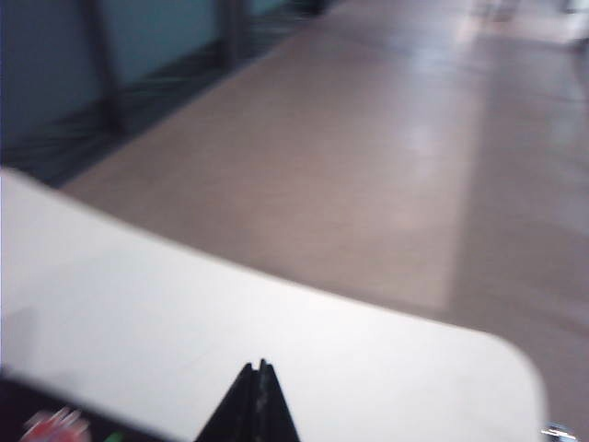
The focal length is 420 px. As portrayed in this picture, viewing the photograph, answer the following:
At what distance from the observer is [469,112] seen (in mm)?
2645

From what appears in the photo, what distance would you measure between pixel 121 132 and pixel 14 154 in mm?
543

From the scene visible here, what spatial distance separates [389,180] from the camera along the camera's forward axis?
201.1cm

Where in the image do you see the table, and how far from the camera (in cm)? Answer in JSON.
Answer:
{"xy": [275, 331], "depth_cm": 40.4}

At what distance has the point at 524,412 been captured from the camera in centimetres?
36.1

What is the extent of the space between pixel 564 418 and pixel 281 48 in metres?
3.007

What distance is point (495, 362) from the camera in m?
0.397

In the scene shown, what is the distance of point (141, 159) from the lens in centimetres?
197.6

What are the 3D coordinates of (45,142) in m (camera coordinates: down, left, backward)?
(-0.312, 1.026, -1.697)

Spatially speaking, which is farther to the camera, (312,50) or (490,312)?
(312,50)

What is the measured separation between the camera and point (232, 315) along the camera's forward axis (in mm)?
415

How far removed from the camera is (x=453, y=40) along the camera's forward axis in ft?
12.257

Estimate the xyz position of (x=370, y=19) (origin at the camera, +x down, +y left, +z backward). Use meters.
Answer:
(-1.936, -0.684, -4.076)

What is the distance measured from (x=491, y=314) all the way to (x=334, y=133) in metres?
1.279

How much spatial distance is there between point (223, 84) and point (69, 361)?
256.4 cm

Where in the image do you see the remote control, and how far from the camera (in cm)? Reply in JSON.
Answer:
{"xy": [45, 424], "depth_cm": 29.9}

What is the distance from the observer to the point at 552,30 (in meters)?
4.280

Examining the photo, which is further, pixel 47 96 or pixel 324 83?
pixel 324 83

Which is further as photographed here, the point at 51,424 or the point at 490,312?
the point at 490,312
